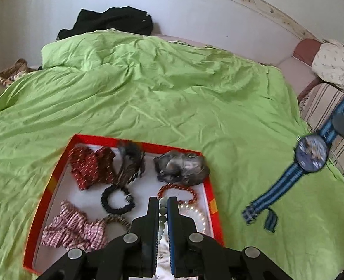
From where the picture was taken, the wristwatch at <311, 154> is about 0.140 m away.
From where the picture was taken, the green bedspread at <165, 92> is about 0.595 m away.
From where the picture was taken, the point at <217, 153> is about 0.418 m away.
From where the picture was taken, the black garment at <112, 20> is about 0.594 m away.
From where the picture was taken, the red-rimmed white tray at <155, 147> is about 0.351 m away.
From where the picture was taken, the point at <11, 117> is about 0.316 m away.
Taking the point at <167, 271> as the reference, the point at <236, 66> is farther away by 0.501 m.
